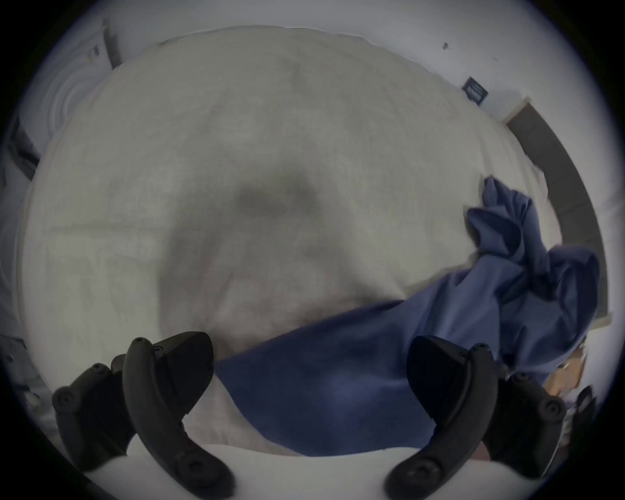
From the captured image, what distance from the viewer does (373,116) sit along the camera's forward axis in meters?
0.15

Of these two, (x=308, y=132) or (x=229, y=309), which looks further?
(x=308, y=132)

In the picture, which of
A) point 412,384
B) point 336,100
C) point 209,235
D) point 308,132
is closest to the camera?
point 412,384

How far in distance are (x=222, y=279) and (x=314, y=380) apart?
73 millimetres

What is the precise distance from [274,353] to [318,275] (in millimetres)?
48

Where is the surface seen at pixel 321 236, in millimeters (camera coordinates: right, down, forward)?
(5, -8, 105)

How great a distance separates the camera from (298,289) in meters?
0.10

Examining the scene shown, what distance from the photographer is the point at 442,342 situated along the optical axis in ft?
0.22

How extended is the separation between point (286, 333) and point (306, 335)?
1.1 centimetres

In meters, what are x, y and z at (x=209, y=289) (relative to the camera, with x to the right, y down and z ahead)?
(-0.056, 0.021, 0.088)

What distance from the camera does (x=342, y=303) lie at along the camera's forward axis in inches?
3.86

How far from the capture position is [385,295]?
0.340 feet

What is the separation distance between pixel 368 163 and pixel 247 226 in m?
0.10

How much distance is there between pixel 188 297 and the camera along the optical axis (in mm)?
84

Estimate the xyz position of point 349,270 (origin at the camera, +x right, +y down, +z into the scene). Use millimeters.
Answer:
(21, 12, 103)

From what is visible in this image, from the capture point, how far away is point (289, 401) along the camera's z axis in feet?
0.26

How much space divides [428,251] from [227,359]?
0.477 feet

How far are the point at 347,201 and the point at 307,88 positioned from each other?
5.76 inches

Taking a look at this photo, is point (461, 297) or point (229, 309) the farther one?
point (461, 297)

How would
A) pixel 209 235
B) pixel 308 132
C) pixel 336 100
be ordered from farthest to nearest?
1. pixel 336 100
2. pixel 308 132
3. pixel 209 235

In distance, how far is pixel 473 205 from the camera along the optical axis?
14.8 centimetres

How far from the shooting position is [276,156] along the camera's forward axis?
0.374 feet
